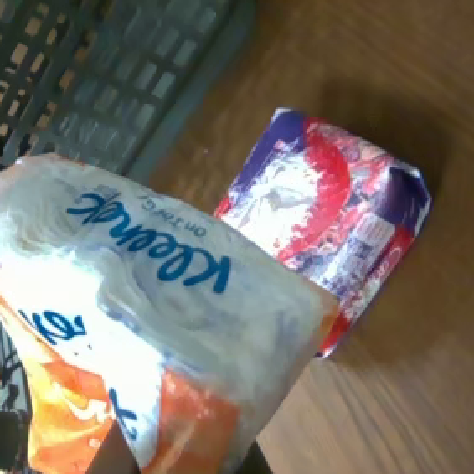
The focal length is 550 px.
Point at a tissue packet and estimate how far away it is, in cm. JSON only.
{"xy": [327, 201], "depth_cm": 32.6}
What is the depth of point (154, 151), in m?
0.585
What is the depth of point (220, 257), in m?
0.089
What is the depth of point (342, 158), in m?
0.328
